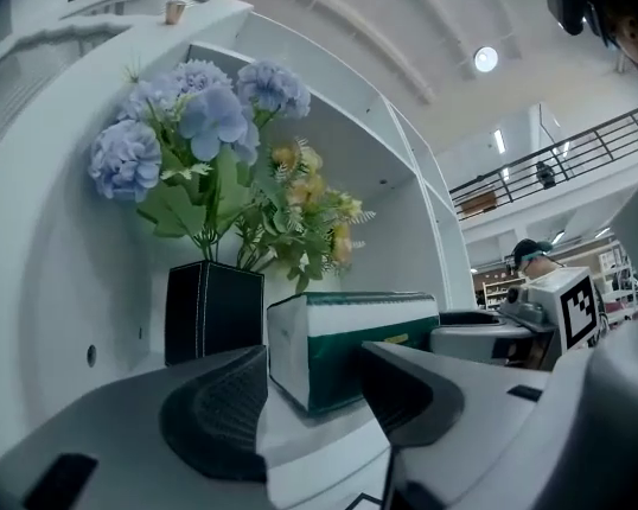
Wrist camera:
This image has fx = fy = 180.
In this picture, how far from the camera is the pack @ (345,340), in millimetres?

104 mm

Relative to the camera, is point (348,338) nearer than point (198,345)?

Yes

Distance of the pack @ (345,340) relative to point (426,116), in millimetres?

6408 mm

Quick one: depth of point (426,116), in millimetres?

4009 mm

I'd like to know the distance between point (295,312) and point (382,189). In millimetres, please.

340 mm

What is the range offset of point (452,288) behind point (382,189), in millimetres?

105 mm

Point (295,312) further away than point (472,319)?

No

